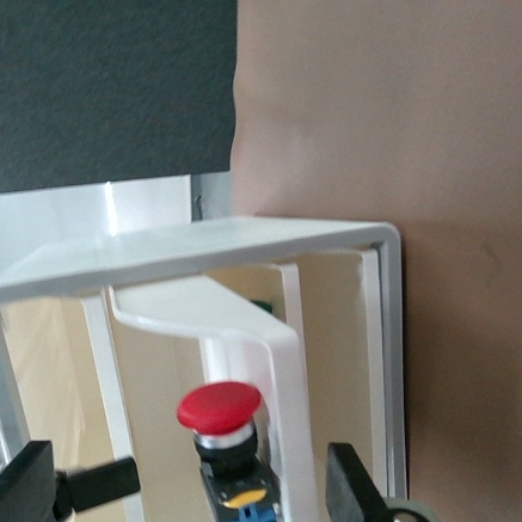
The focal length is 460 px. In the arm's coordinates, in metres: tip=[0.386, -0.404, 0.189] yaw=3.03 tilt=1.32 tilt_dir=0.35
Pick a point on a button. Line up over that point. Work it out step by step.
Button: at (227, 448)
Going straight down, the gripper lands: right of the picture
Offset right in the picture ≈ -0.028 m
Offset up in the picture ≈ -0.028 m
Picture right, in the arm's axes = (cos(yaw), sin(yaw)) = (cos(3.03), sin(3.03)) = (-0.994, 0.111)
Picture up, in the arm's axes = (-sin(yaw), cos(yaw)) = (-0.111, -0.994)
Move = offset right × picture right + offset up × picture up = -0.028 × (-0.994, 0.111) + (-0.028) × (-0.111, -0.994) = (0.031, 0.025) m
Goal = tip + move = (0.386, -0.404) + (0.031, 0.025) = (0.417, -0.379) m
Length of the move = √(0.031² + 0.025²) = 0.040 m
Lined up to begin with (within 0.02 m)? 0.040 ≥ 0.02, so no
